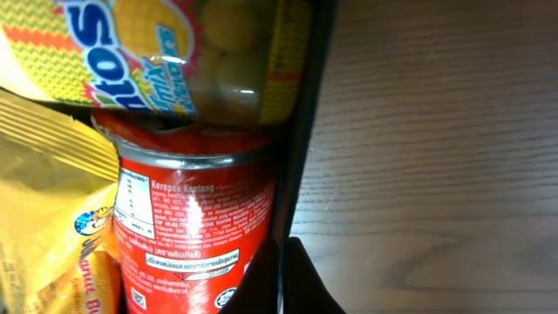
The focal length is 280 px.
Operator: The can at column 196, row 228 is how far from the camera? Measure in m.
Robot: 0.10 meters
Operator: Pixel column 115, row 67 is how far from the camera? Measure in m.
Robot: 0.08 meters
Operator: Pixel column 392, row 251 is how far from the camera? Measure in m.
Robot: 0.19 meters
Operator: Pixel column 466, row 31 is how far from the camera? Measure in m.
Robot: 0.13 meters
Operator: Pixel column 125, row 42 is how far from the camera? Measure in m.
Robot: 0.08 meters
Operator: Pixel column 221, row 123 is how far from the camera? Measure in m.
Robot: 0.10 meters
